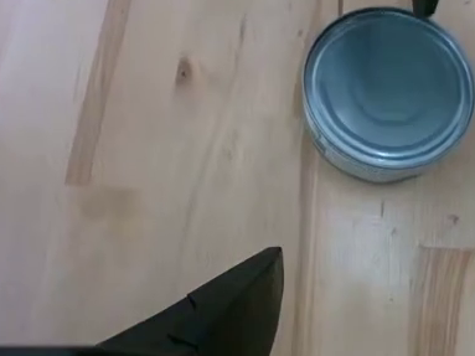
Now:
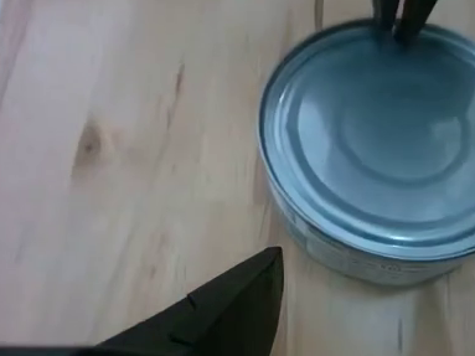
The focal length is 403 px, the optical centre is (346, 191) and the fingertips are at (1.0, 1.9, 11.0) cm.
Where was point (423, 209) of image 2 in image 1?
[398, 139]
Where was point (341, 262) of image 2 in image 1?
[346, 166]
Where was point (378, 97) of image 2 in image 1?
[378, 66]
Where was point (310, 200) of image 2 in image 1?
[330, 126]
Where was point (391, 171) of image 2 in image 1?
[380, 115]
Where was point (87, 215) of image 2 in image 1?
[185, 118]
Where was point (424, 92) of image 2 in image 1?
[407, 64]
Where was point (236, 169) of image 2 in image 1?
[281, 94]
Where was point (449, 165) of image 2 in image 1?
[417, 113]
